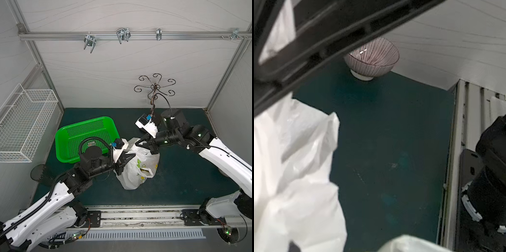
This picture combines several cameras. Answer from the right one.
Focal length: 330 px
[request] Find the depth of the point at (325,163). Measure in cm.
[reply] 13.3
[request] What's the range from the camera to the point at (288,232) (cm)?
[reply] 9.6
[request] Can you tell if the point at (483,90) is more than 40 cm away from the camera?
[reply] Yes
[request] Range to the point at (355,105) (cm)?
[reply] 60.7
[request] Kindly provide the distance between the point at (355,105) and the point at (402,188). Measure in cm.
[reply] 16.4
[request] Measure how far the point at (380,128) and the point at (325,163) are from each other. Measure in cm.
[reply] 45.6
[request] camera to the point at (415,189) distance pls
Measure in cm.
[reply] 52.3
[request] From this vantage point, how far off is the point at (402,188) (cm)?
[reply] 51.6
